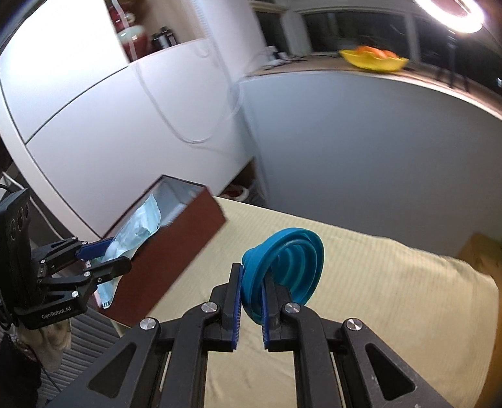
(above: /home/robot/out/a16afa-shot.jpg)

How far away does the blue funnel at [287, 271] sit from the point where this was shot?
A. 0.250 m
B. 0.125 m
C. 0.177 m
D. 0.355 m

B

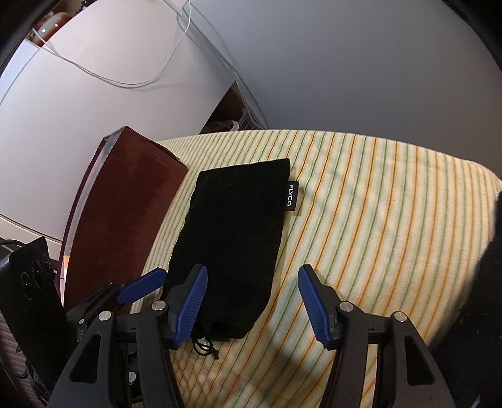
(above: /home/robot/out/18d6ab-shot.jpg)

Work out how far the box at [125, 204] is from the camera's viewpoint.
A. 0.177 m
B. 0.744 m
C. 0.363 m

A

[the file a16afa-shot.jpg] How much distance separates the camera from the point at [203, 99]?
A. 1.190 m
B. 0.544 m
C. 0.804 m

B

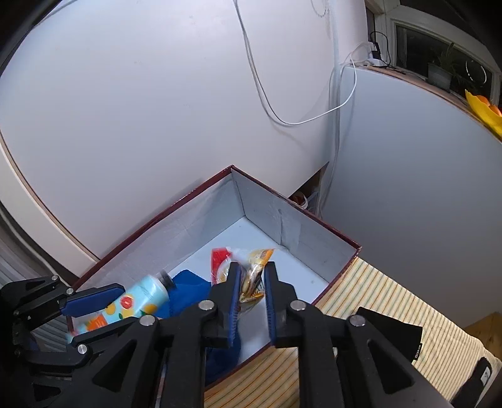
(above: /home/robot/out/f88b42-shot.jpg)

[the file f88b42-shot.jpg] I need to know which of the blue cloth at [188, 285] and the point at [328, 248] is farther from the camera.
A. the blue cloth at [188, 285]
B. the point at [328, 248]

A

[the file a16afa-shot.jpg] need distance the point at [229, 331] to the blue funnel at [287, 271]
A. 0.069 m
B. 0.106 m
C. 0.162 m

A

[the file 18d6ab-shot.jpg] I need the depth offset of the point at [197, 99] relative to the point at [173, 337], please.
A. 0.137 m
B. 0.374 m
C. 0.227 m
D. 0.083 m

B

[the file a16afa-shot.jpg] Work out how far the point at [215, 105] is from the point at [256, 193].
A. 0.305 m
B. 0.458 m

B

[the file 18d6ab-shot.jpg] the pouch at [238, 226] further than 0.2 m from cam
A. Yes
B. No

B

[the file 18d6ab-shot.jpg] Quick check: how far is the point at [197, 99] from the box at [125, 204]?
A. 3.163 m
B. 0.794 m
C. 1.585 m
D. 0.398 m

D

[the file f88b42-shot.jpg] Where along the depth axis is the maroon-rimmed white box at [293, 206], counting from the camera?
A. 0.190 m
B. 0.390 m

A

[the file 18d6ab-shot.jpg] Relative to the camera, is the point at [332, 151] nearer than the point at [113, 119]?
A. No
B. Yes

B

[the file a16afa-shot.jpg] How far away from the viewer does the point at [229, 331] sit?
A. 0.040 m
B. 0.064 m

B

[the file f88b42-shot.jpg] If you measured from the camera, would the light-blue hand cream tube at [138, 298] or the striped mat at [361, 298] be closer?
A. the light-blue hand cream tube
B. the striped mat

A

